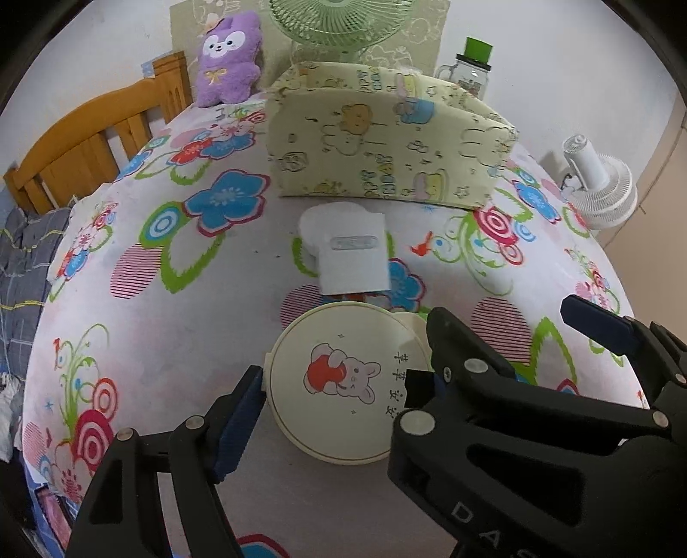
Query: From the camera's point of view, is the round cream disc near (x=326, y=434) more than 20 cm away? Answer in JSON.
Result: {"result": false}
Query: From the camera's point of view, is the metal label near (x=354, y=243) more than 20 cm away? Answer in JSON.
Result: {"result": false}
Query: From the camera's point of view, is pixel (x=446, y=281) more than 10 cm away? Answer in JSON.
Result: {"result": true}
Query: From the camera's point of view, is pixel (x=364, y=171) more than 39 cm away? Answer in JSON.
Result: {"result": false}
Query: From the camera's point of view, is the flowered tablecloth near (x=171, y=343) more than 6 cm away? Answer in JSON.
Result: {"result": true}
